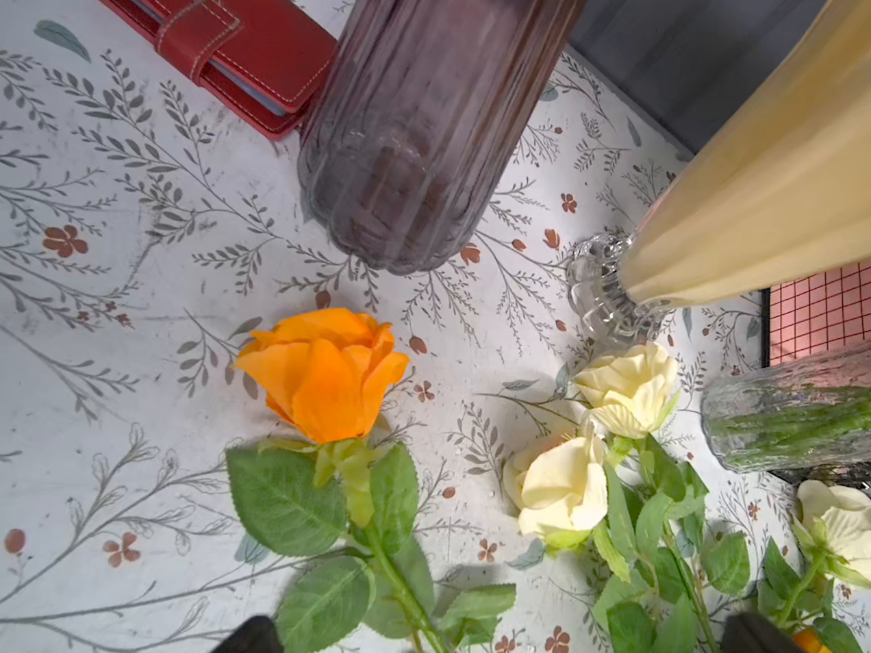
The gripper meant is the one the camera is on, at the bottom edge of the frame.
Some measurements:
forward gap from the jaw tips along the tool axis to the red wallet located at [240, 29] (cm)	23
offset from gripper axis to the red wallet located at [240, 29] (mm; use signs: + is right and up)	-133, 131
